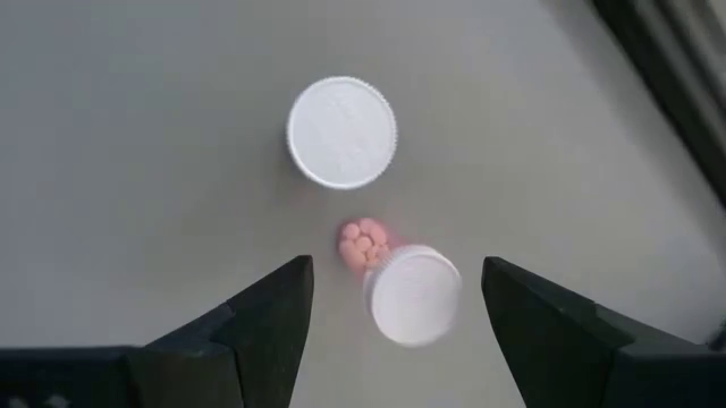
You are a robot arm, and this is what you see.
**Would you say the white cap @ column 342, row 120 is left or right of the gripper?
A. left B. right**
A

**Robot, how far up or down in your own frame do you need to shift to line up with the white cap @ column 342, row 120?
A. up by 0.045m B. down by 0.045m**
A

